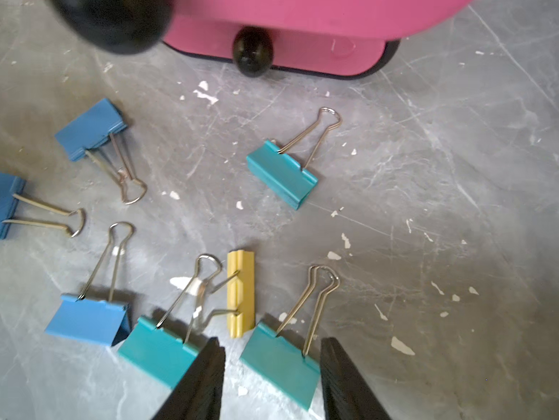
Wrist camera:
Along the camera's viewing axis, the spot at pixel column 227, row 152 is 8 inches out.
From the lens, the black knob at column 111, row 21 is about 2 inches away.
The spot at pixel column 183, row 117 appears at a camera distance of 8 inches.
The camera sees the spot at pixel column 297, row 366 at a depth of 6 inches.
